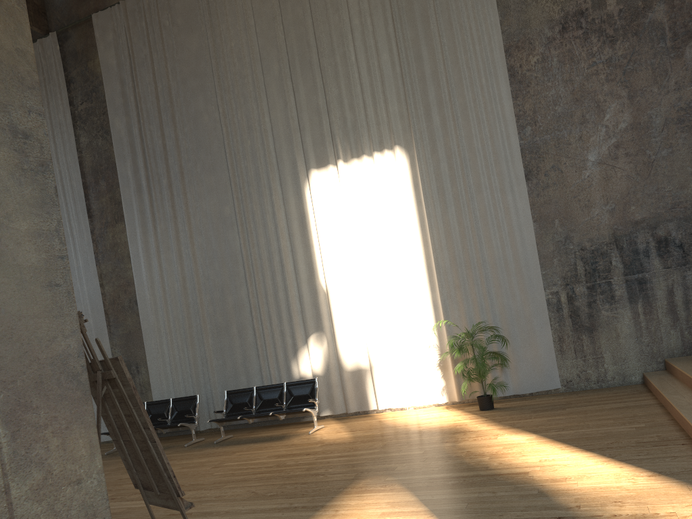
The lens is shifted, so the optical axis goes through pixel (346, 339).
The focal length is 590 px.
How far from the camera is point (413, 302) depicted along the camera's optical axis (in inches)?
394

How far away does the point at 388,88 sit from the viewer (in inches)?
390

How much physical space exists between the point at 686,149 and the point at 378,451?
6.27 meters

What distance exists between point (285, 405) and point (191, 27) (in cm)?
734

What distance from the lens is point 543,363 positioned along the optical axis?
9.33 m

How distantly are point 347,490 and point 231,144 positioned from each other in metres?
7.78

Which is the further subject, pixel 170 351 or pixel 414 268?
pixel 170 351

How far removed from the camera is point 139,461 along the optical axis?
3.93 meters

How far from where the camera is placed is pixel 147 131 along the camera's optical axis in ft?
38.3

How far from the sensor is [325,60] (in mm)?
10238

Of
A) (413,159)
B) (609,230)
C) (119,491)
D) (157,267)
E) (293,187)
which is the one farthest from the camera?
(157,267)

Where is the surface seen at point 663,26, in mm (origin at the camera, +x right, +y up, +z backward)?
(4591, 4541, -8594)

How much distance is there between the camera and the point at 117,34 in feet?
38.8

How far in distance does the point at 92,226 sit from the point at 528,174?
8.83 meters

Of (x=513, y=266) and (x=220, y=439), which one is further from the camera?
(x=220, y=439)

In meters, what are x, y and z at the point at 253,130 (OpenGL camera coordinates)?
(-1.69, 3.82, -10.83)

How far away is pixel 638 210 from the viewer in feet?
29.1

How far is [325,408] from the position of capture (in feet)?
35.1

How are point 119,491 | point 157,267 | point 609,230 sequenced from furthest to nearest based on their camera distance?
point 157,267
point 609,230
point 119,491

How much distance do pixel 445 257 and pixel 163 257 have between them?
5599 mm

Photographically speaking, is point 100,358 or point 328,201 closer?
point 328,201

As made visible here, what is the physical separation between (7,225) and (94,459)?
4.25 feet

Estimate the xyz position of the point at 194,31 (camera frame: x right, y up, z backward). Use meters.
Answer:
(-2.84, 5.80, -11.17)
